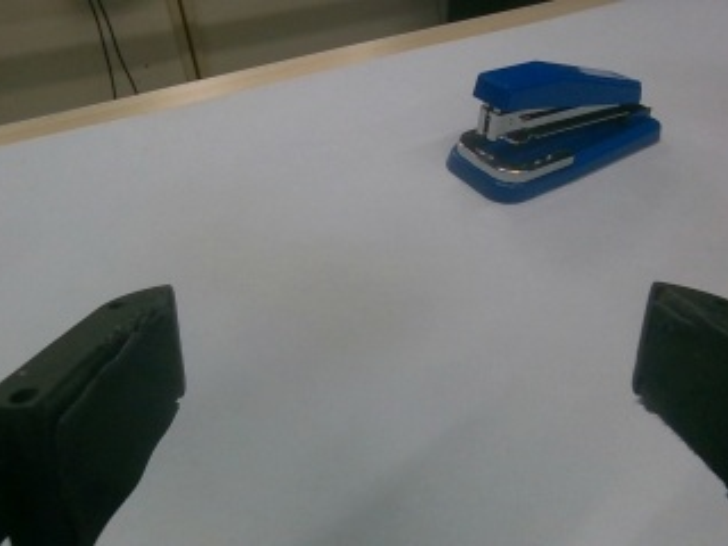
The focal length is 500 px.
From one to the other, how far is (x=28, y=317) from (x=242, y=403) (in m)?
0.11

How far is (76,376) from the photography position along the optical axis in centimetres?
6.3

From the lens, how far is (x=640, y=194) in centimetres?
26.7

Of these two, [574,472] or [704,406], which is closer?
[704,406]

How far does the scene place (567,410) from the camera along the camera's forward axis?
0.571 feet

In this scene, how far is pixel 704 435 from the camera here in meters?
0.08

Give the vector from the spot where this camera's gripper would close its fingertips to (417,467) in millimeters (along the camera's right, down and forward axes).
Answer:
(9, 56, 46)

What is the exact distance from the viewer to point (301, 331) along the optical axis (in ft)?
0.67

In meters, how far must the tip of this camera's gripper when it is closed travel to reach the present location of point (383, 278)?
0.11

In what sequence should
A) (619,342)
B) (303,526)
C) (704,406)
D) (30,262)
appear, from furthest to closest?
(30,262)
(619,342)
(303,526)
(704,406)

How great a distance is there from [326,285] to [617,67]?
33.0 centimetres

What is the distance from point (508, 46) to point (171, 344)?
1.451ft

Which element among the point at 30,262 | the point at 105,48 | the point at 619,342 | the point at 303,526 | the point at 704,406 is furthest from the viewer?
the point at 105,48

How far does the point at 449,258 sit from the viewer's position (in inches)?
9.20

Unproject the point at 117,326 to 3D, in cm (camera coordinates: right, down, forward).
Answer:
(-3.8, 0.8, 7.5)

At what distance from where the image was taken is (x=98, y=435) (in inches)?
2.58

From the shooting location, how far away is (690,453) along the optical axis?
0.16m

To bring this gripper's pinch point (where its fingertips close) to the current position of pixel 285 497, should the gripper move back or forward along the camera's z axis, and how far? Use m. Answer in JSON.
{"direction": "forward", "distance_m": 0.040}

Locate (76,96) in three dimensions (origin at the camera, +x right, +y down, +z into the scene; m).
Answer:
(-0.724, -0.443, 1.223)

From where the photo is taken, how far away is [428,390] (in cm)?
18.1

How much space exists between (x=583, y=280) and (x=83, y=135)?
1.073 feet

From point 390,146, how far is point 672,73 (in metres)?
0.25

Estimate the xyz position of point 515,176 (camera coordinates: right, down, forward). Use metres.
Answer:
(0.079, -0.050, 0.259)

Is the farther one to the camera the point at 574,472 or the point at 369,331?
the point at 369,331

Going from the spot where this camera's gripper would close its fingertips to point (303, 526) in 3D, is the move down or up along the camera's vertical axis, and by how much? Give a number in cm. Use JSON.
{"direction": "down", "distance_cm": 6.9}

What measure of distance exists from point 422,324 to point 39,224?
0.21m

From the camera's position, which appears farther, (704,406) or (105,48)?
(105,48)
